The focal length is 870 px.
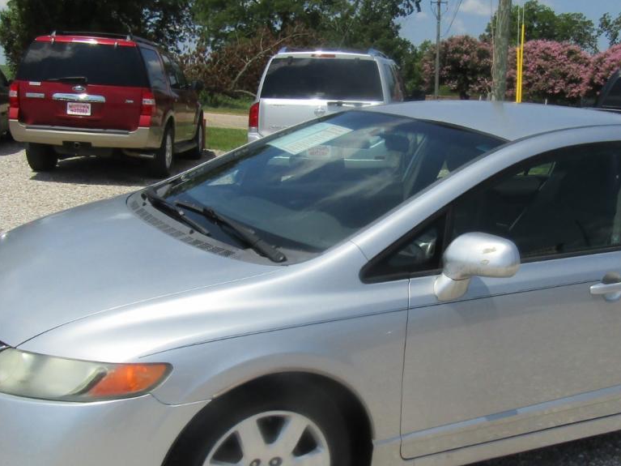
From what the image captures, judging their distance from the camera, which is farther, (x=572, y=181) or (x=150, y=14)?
(x=150, y=14)

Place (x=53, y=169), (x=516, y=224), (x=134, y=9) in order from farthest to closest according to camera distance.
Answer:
1. (x=134, y=9)
2. (x=53, y=169)
3. (x=516, y=224)

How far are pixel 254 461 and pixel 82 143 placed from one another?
9.17m

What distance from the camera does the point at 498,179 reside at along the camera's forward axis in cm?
335

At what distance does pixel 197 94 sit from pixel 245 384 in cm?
1265

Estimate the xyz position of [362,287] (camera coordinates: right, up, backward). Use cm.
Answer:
(18, -19, -299)

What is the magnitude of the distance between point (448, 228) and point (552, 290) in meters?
0.50

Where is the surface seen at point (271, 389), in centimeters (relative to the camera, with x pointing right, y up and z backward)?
(-12, -50, -280)

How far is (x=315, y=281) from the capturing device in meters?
2.93

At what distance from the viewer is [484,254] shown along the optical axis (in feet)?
9.57

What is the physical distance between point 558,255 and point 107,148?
900cm

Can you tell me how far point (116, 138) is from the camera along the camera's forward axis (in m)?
11.3

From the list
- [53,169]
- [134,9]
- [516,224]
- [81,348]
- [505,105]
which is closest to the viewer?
[81,348]

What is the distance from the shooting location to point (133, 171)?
13188mm

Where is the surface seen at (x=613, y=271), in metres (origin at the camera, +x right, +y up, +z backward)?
(1.23, -0.15, -3.50)

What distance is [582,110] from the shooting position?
4250mm

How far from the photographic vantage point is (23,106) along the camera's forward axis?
449 inches

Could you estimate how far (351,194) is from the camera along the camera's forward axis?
3488 millimetres

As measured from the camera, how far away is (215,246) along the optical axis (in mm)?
3230

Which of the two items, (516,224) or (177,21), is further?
(177,21)

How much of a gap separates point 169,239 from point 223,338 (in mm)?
763

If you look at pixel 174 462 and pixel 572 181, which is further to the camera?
pixel 572 181

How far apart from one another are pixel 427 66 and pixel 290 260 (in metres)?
57.8
